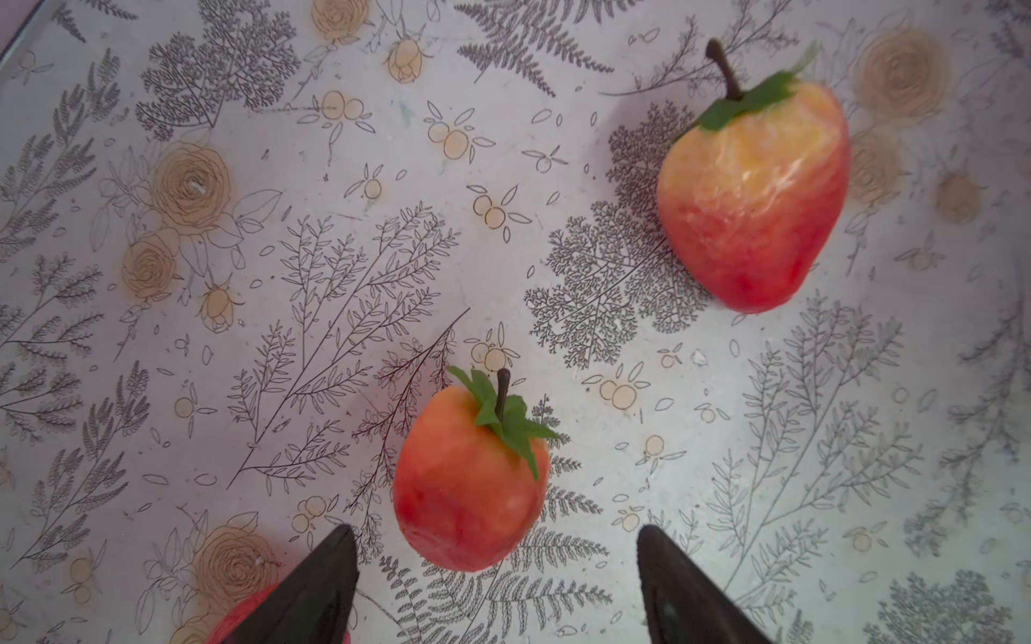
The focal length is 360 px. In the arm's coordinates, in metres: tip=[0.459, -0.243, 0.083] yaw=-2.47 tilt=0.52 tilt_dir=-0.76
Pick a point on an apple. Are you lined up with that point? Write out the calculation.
Apple: at (753, 175)
Going straight down, the gripper lands at: (514, 458)
Offset right in the picture ≈ 0.082 m
Offset up in the picture ≈ 0.100 m
Picture right, in the arm's axes = (cos(yaw), sin(yaw)) = (cos(-2.47), sin(-2.47)) = (-0.783, -0.622)
Picture up, in the arm's axes = (-sin(yaw), cos(yaw)) = (0.622, -0.783)
Move = offset right × picture right + offset up × picture up = 0.082 × (-0.783, -0.622) + 0.100 × (0.622, -0.783) = (-0.002, -0.129) m
Target = tip + move = (0.459, -0.243) + (-0.002, -0.129) = (0.457, -0.372) m
Distance to move = √((-0.002)² + (-0.129)²) = 0.129 m
Lined up (within 0.02 m)? 0.129 ≥ 0.02, so no
